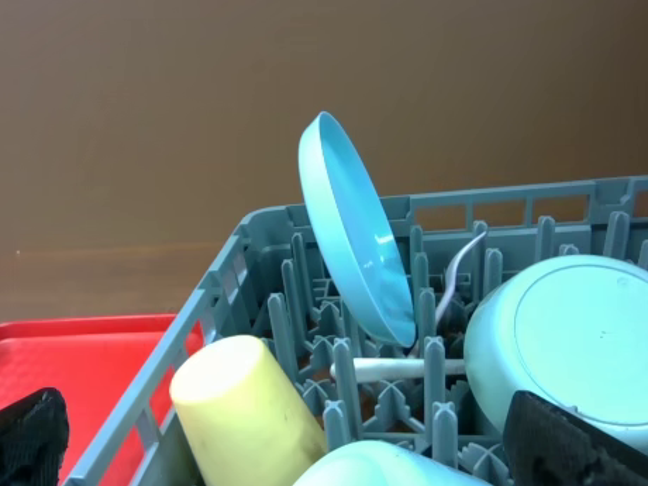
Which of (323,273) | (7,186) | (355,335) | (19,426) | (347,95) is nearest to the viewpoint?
(19,426)

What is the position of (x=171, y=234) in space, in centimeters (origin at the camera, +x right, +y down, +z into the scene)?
(-23.0, -1.3, 67.0)

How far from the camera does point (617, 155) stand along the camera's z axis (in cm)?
56.4

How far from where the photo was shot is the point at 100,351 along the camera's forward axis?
1.449 ft

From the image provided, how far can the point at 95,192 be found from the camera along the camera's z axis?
0.654m

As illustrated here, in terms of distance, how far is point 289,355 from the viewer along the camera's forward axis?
1.129 ft

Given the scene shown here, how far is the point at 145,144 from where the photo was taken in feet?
2.016

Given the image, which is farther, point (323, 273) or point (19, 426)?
point (323, 273)

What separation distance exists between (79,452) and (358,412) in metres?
0.215

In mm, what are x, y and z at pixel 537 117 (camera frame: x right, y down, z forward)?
(248, -147, 554)

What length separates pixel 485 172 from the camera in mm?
586

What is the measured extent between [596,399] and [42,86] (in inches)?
27.40

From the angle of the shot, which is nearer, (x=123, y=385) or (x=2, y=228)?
(x=123, y=385)

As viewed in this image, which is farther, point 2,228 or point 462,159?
point 2,228

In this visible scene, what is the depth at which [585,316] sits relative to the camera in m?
0.240

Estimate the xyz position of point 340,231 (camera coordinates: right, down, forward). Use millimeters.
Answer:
(9, -7, 272)

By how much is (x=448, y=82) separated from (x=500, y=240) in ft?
0.690

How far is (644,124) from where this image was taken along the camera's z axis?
0.547 m

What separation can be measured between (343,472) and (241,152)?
0.493 metres

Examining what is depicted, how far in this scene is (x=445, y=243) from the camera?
0.454 m

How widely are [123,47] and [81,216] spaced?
0.265 m

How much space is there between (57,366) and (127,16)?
423 mm

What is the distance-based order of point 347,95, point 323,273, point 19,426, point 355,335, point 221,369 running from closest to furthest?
point 19,426 < point 221,369 < point 355,335 < point 323,273 < point 347,95
